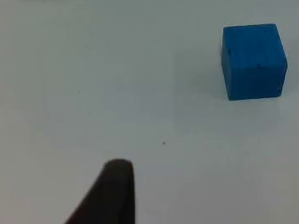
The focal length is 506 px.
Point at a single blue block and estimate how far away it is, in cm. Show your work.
Location: (254, 60)
Endpoints: (251, 25), (257, 98)
Size in pixels = √((257 - 251)² + (98 - 25)²) = 73 px
Physical size ≈ 6.7 cm
Distance from the camera = focal length · physical size / size in pixels = 506 · 6.7 / 73 = 46.4 cm
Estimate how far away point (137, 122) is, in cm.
46.1
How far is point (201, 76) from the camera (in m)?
0.491
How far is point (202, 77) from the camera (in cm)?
49.0
